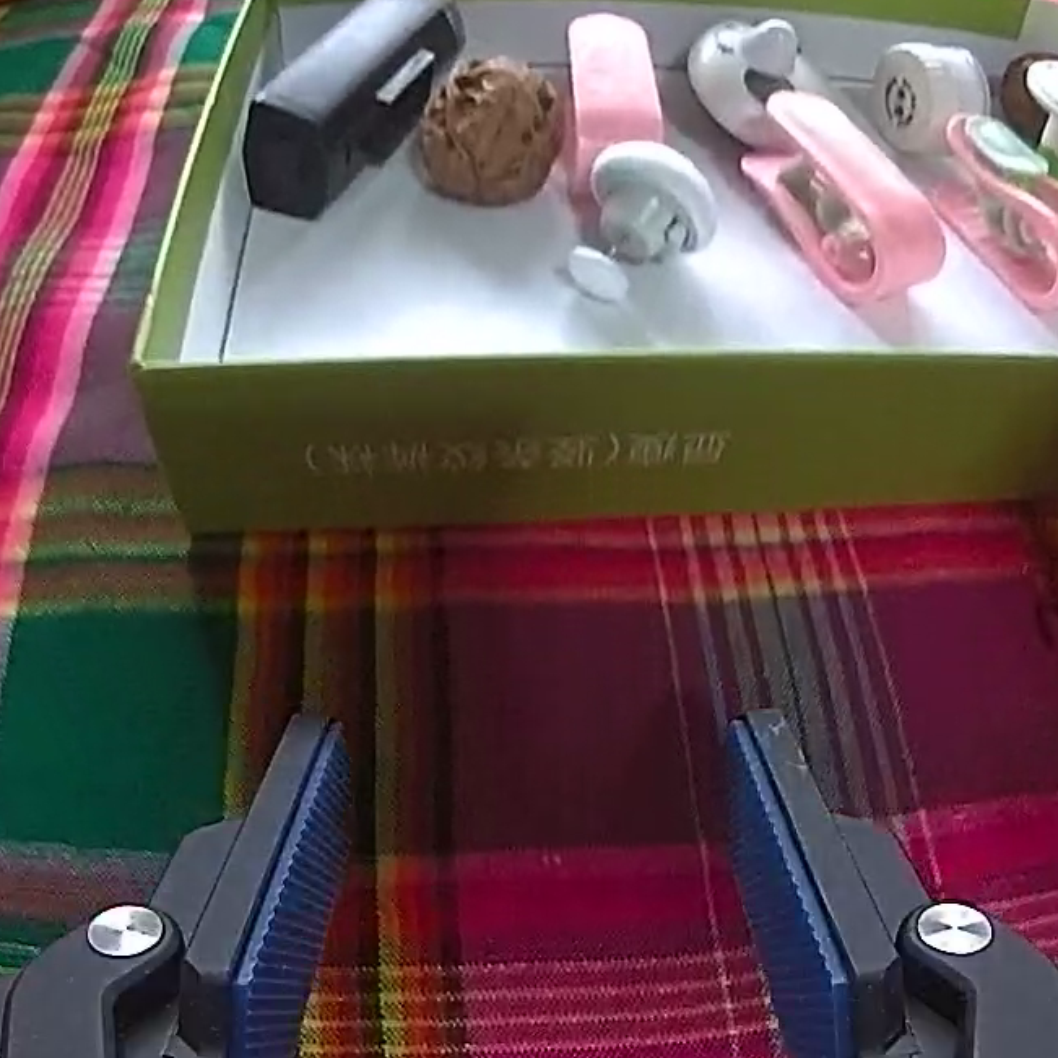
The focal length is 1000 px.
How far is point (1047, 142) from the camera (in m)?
0.207
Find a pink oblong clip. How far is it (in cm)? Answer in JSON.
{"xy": [613, 95], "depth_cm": 19.3}
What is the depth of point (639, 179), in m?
0.178
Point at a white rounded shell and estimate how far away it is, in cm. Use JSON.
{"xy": [740, 70], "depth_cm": 20.8}
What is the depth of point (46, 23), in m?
0.266
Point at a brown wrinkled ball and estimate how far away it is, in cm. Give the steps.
Pixel: (491, 130)
Endpoints: (426, 107), (558, 160)
Size in the image = √((558 − 426)² + (160 − 107)²) = 142 px
Actual size ≈ 2.8 cm
Distance = focal length × actual size ÷ size in the image = 1000 × 2.8 ÷ 142 = 19.7 cm
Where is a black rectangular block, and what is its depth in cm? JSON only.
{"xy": [358, 95], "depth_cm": 18.6}
